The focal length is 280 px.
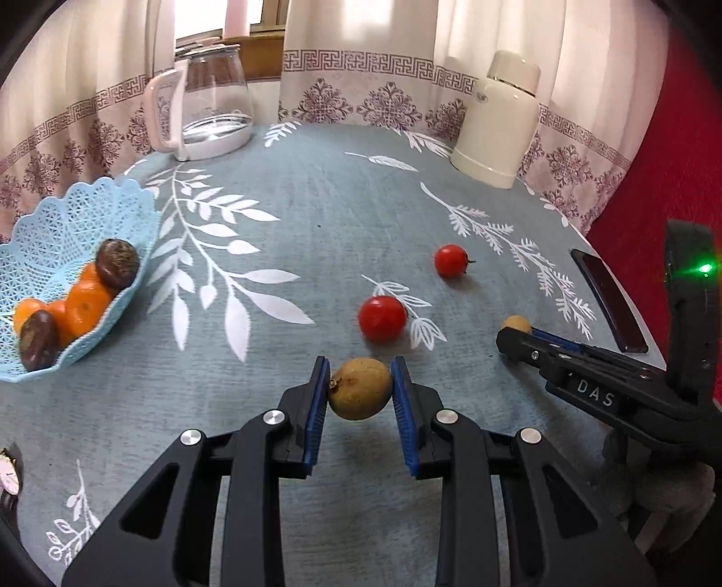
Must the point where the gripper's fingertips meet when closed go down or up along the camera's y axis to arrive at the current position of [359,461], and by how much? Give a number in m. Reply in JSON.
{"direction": "down", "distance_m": 0.048}

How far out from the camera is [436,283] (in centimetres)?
22.0

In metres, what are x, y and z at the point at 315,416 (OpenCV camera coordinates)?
(-0.014, 0.039, 0.084)

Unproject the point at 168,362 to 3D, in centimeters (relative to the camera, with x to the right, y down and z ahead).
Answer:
(-11.8, 4.2, 14.0)

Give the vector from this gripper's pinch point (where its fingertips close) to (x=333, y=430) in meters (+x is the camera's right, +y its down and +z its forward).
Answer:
(-0.012, 0.035, 0.001)

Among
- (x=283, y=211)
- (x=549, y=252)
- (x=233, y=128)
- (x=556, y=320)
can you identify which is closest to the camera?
(x=556, y=320)

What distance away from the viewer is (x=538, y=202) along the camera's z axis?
1.286 feet

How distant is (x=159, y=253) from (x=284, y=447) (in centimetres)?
22.0

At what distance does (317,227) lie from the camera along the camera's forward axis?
24.9 centimetres

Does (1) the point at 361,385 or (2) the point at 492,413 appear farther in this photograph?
(2) the point at 492,413

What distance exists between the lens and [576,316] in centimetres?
21.7

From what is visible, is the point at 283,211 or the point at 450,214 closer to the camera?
the point at 283,211

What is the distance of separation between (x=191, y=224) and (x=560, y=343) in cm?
33.5

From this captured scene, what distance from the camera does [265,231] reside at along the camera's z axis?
0.236m

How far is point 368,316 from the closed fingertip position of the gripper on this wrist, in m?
0.042

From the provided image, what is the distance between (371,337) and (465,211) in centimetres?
22.5

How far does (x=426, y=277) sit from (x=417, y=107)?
1.660 feet

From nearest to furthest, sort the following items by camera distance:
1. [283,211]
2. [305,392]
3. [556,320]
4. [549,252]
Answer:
1. [305,392]
2. [556,320]
3. [283,211]
4. [549,252]

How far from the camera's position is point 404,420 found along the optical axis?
8.4 centimetres

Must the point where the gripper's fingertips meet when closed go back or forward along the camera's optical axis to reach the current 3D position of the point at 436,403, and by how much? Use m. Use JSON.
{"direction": "back", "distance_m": 0.042}

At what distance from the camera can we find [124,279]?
0.142 m

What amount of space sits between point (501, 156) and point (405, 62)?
0.309 meters

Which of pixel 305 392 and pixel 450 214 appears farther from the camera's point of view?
pixel 450 214

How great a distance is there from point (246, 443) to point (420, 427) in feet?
0.168

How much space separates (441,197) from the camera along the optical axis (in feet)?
1.055

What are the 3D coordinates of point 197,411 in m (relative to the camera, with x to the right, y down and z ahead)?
(-0.088, 0.063, 0.124)

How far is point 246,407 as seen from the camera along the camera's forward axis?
5.21 inches
